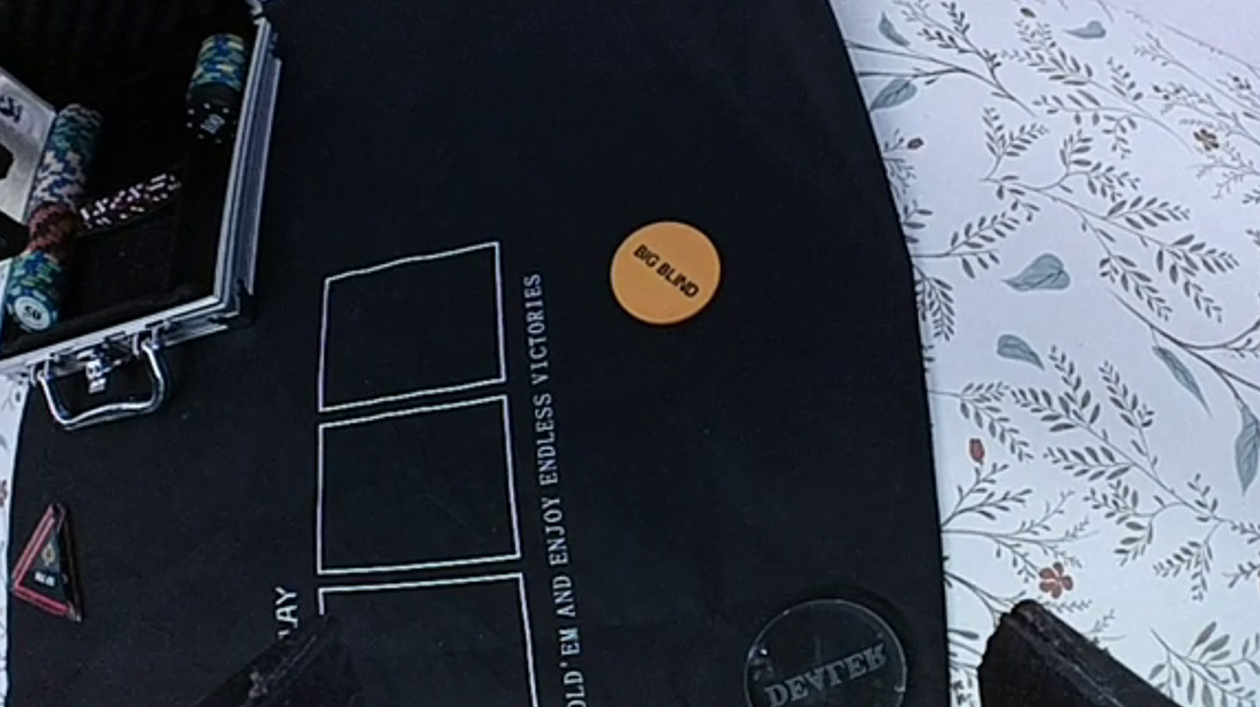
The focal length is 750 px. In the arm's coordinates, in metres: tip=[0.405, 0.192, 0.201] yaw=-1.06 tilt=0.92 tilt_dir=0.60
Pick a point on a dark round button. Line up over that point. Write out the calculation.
Dark round button: pixel (827, 668)
Going straight down, the gripper lands at: (735, 643)
Error right in the image: about 0.033 m
Error up in the image: about -0.012 m
Image right, in the arm's axes = (cos(yaw), sin(yaw)) = (cos(-1.06), sin(-1.06)) = (0.489, -0.872)
Image up, in the arm's axes = (-sin(yaw), cos(yaw)) = (0.872, 0.489)
Move = error right * image right + error up * image up = 0.033 * (0.489, -0.872) + (-0.012) * (0.872, 0.489) = (0.006, -0.035) m
Target = tip + move = (0.405, 0.192) + (0.006, -0.035) = (0.411, 0.157) m
Distance to move = sqrt(0.006^2 + (-0.035)^2) = 0.036 m
Lined up already (within 0.02 m)? 0.036 >= 0.02, so no
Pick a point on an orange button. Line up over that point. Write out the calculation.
Orange button: pixel (666, 269)
Going straight down, the gripper lands at: (735, 643)
Error right in the image: about -0.023 m
Error up in the image: about 0.158 m
Image right, in the arm's axes = (cos(yaw), sin(yaw)) = (cos(-1.06), sin(-1.06)) = (0.489, -0.872)
Image up, in the arm's axes = (-sin(yaw), cos(yaw)) = (0.872, 0.489)
Move = error right * image right + error up * image up = -0.023 * (0.489, -0.872) + 0.158 * (0.872, 0.489) = (0.127, 0.097) m
Target = tip + move = (0.405, 0.192) + (0.127, 0.097) = (0.532, 0.289) m
Distance to move = sqrt(0.127^2 + 0.097^2) = 0.160 m
Lined up already (within 0.02 m)? 0.160 >= 0.02, so no
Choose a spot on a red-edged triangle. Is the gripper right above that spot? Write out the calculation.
Red-edged triangle: pixel (45, 578)
Going straight down, the gripper lands at: (735, 643)
Error right in the image: about -0.376 m
Error up in the image: about -0.002 m
Image right, in the arm's axes = (cos(yaw), sin(yaw)) = (cos(-1.06), sin(-1.06)) = (0.489, -0.872)
Image up, in the arm's axes = (-sin(yaw), cos(yaw)) = (0.872, 0.489)
Move = error right * image right + error up * image up = -0.376 * (0.489, -0.872) + (-0.002) * (0.872, 0.489) = (-0.186, 0.327) m
Target = tip + move = (0.405, 0.192) + (-0.186, 0.327) = (0.219, 0.519) m
Distance to move = sqrt((-0.186)^2 + 0.327^2) = 0.376 m
Lined up (within 0.02 m)? 0.376 >= 0.02, so no
